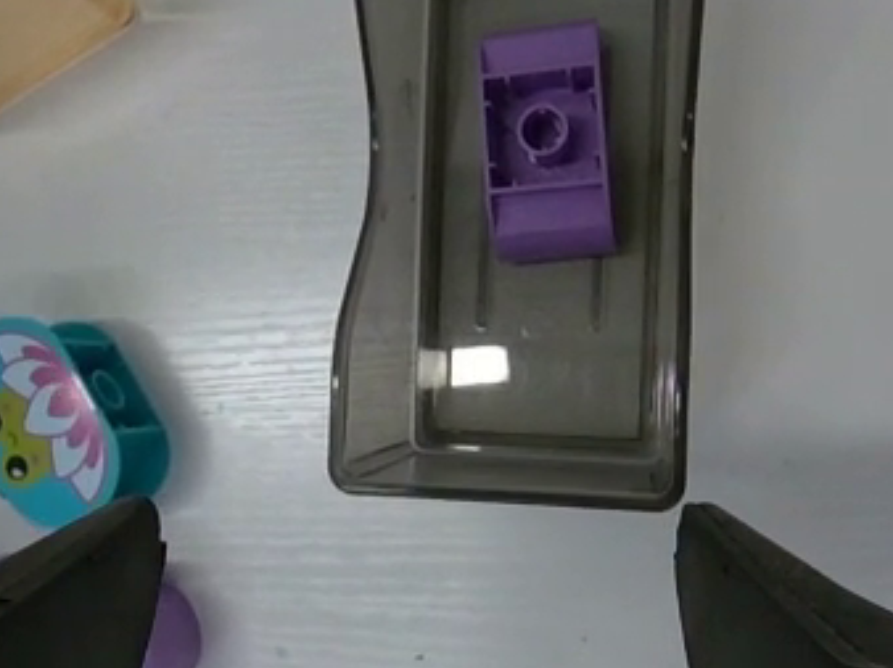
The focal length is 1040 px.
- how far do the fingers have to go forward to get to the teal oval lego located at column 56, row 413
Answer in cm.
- about 9.8cm
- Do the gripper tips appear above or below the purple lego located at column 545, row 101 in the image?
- below
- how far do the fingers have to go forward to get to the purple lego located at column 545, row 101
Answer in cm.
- about 15.5cm
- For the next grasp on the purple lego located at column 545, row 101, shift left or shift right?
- right
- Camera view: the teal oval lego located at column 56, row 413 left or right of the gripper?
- left
